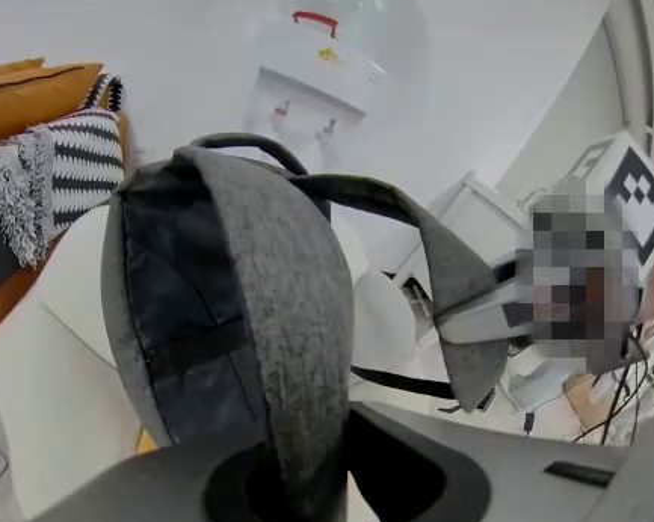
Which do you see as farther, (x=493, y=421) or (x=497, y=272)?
(x=493, y=421)

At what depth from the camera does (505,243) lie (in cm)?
81.2

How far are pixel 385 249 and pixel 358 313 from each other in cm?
74.7

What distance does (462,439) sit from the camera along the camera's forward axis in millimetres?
56

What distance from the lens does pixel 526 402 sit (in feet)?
3.025

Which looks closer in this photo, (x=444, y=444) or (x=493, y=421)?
(x=444, y=444)

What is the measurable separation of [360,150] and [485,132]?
0.615m

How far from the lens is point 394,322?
0.521 meters

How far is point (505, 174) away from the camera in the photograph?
1.038 m

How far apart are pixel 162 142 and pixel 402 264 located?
125.2 cm

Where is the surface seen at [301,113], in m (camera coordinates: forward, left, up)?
(0.447, 0.053, 0.312)

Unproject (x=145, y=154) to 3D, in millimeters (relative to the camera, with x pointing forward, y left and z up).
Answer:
(617, 590, 370)

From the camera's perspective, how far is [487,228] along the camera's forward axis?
35.16 inches

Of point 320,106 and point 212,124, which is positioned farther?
point 212,124

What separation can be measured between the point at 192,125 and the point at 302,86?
43.6 cm

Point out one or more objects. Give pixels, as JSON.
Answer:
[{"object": "top handle", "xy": [237, 141]}]

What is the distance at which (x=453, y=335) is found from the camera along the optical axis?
0.146 m

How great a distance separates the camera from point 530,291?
0.112m
